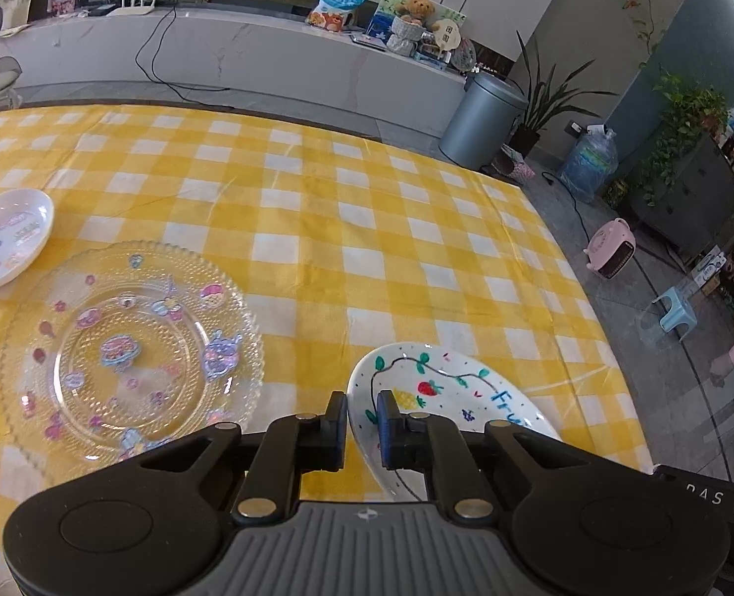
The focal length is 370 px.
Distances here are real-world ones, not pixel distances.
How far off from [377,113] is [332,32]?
1.335 ft

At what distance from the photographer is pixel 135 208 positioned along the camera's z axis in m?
0.219

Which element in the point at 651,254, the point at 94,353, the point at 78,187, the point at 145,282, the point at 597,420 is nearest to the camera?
the point at 94,353

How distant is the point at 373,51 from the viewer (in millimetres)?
1195

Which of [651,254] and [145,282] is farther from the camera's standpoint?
[651,254]

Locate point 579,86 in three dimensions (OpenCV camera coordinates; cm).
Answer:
(109.0, -110.1, 144.1)

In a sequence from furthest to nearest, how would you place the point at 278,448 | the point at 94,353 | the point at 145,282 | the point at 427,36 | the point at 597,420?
the point at 427,36 → the point at 597,420 → the point at 145,282 → the point at 94,353 → the point at 278,448

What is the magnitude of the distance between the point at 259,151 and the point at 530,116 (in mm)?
1672

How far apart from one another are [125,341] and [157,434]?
0.176 ft

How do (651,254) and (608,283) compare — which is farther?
(651,254)

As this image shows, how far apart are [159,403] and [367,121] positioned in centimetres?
145.8

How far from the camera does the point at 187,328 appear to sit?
0.588 feet

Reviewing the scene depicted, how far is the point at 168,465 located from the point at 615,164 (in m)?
2.315

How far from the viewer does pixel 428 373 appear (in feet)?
0.598

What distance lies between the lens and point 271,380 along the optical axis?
0.183 metres

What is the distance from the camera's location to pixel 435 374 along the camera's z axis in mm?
183

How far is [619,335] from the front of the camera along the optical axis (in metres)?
1.101

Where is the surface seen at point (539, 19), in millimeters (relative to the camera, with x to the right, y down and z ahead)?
(813, -1333, 1233)

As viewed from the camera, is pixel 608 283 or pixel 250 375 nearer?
pixel 250 375

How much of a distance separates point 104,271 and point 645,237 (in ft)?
9.363

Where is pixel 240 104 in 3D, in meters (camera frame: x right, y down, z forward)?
(-0.465, -0.722, 1.175)

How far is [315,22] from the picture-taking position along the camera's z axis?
1.205 m

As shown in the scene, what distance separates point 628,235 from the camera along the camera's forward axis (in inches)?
45.62
